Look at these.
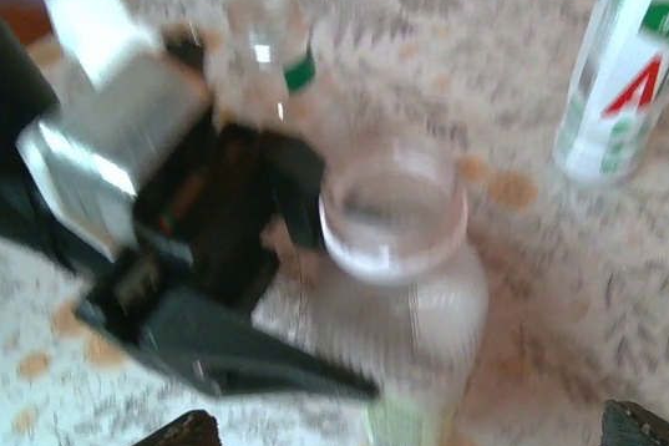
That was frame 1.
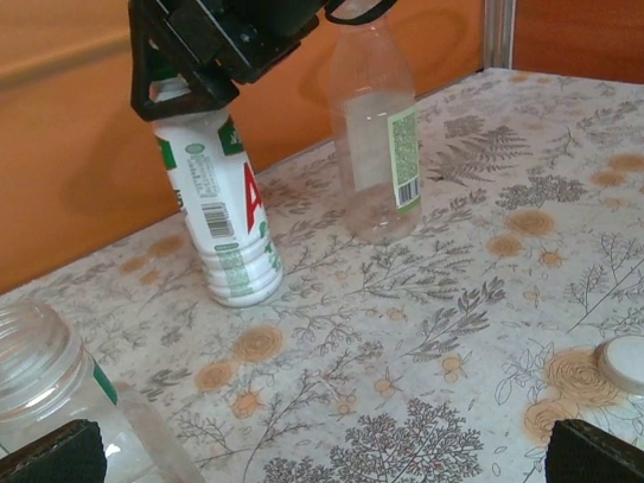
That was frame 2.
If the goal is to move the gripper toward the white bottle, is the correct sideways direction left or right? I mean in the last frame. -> left
